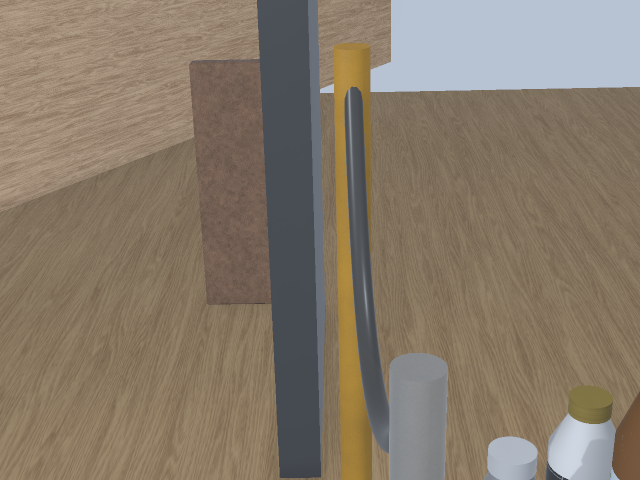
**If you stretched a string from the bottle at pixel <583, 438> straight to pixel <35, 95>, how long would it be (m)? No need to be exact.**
3.1 m

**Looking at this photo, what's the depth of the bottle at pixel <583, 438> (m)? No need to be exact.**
0.7 m

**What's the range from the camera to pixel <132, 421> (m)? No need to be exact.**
2.1 m

